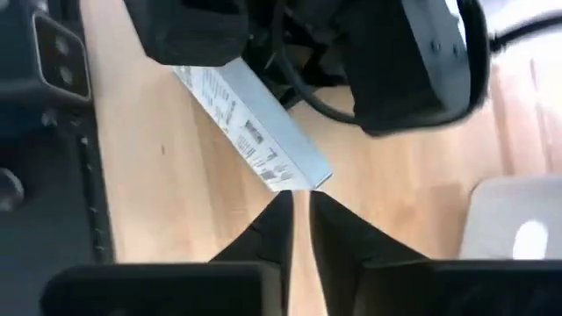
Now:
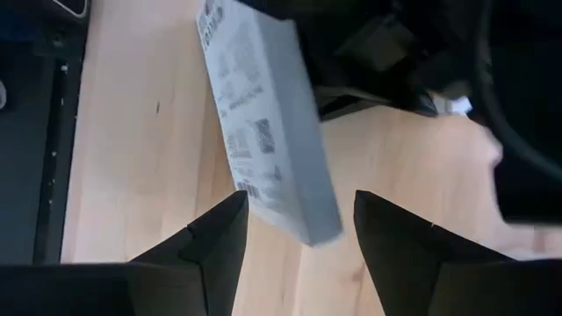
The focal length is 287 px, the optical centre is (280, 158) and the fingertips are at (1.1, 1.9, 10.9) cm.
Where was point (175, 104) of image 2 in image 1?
[175, 143]
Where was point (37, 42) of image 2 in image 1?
[58, 126]
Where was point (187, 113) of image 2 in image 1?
[186, 146]
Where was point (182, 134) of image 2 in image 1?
[186, 164]
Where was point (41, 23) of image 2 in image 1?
[57, 110]
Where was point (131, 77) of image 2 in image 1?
[136, 133]
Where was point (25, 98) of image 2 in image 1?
[50, 177]
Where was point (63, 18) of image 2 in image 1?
[75, 104]
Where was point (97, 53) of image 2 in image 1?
[106, 124]
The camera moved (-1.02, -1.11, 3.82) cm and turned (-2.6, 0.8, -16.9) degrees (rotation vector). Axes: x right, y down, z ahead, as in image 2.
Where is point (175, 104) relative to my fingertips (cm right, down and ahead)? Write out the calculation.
Match in image 1: (175, 143)
Lens distortion: small
Without the rotation = (175, 143) rotated by (2.6, -0.8, 16.9) degrees = (181, 99)
Shift in x = 181 - 175 = 6 px, too small to triangulate
Depth: about 16.6 cm
Right of the camera = (x - centre x) * depth / focal length = (175 - 280) * 16.6 / 287 = -6.1 cm
Down from the camera = (y - centre y) * depth / focal length = (104 - 158) * 16.6 / 287 = -3.1 cm
From the fingertips = (right, down, depth) - fingertips = (-6.1, -3.1, 16.6) - (1.1, 1.9, 10.9) = (-7.2, -5.0, 5.7) cm
Is that point where the fingertips would close? no
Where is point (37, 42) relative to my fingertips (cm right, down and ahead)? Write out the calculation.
Match in image 1: (58, 126)
Lens distortion: small
Without the rotation = (58, 126) rotated by (2.6, -0.8, 16.9) degrees = (70, 47)
Shift in x = 70 - 37 = 33 px
Pixels from centre = 70 - 280 = -210 px
Depth = (focal length * move right - pixels from centre * move ahead) / shift = (287 * (-1.02) - (-210) * 3.82) / 33 = (-292.74 - (-802.2)) / 33 = 509.46 / 33 = 15.4 cm
Right of the camera: about -13.3 cm
Down from the camera: about -6.3 cm
From the fingertips = (right, down, depth) - fingertips = (-13.3, -6.3, 15.4) - (1.1, 1.9, 10.9) = (-14.4, -8.2, 4.5) cm
Is that point where the fingertips would close? no
